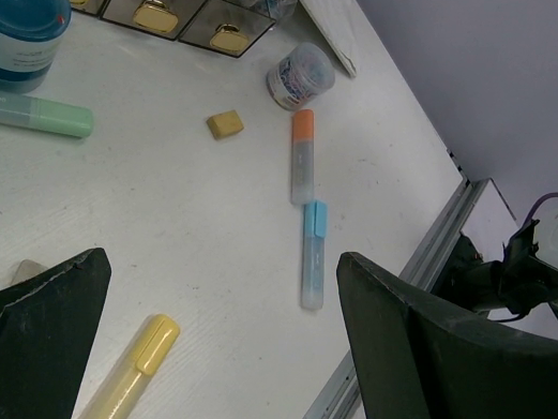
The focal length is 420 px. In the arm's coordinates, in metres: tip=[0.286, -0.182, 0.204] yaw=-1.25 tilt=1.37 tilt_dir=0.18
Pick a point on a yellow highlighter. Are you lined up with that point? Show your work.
Yellow highlighter: at (121, 391)
Spot straight below the gripper: (74, 330)
Gap right in the image ≈ 0.034 m
Gap up in the image ≈ -0.039 m
Image right, in the arm's axes = (cos(yaw), sin(yaw)) = (cos(-1.25), sin(-1.25)) = (0.315, -0.949)
Image up, in the arm's axes = (-sin(yaw), cos(yaw)) = (0.949, 0.315)
Move = gap right × image right + gap up × image up = 0.034 × (0.315, -0.949) + (-0.039) × (0.949, 0.315) = (-0.026, -0.045) m
New position = tip + move = (0.286, -0.182) + (-0.026, -0.045) = (0.260, -0.227) m
Distance to move = √((-0.026)² + (-0.045)²) = 0.052 m
Lined up (within 0.02 m)? 0.052 ≥ 0.02, so no
